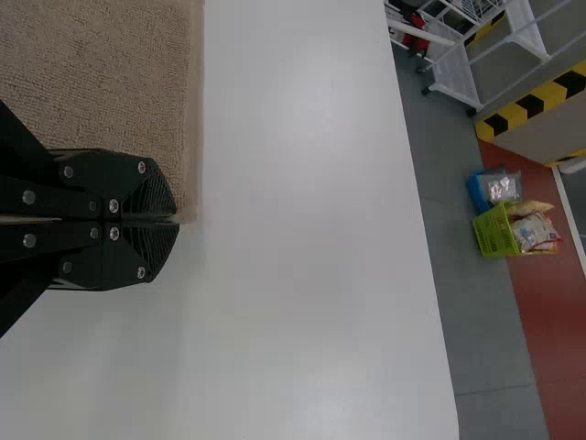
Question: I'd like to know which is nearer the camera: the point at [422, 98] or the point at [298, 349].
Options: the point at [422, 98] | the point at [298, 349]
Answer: the point at [298, 349]

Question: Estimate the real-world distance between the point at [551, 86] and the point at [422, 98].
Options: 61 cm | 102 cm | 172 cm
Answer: 61 cm

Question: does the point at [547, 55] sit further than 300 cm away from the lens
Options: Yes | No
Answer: No

